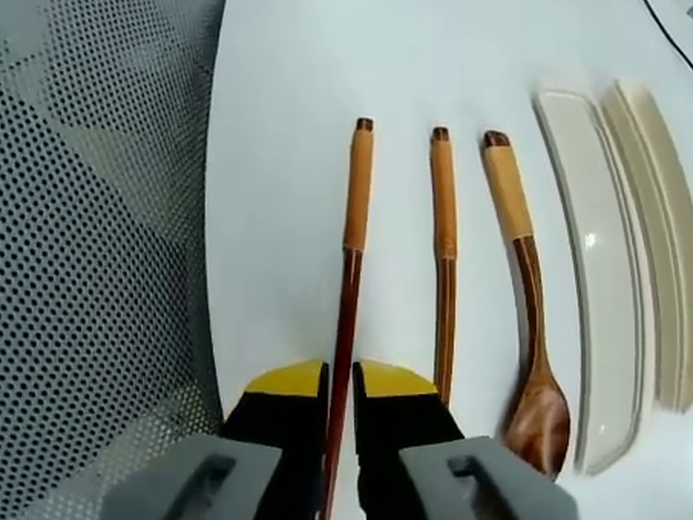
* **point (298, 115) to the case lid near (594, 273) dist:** 17.7 centimeters
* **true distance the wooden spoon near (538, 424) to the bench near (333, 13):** 25.1 centimeters
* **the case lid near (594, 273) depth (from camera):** 13.9 centimeters
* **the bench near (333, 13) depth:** 15.6 centimeters
